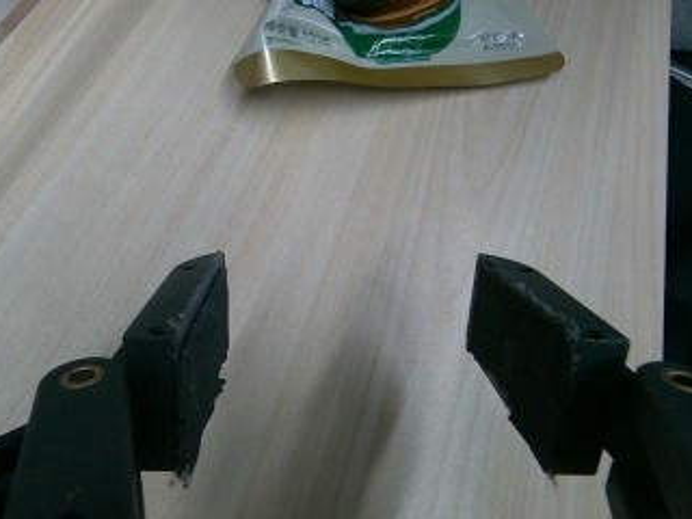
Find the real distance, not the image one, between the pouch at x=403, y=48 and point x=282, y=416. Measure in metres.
0.127 metres
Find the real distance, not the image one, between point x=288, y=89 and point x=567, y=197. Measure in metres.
0.100 metres
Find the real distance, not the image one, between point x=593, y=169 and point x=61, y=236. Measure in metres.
0.172 metres
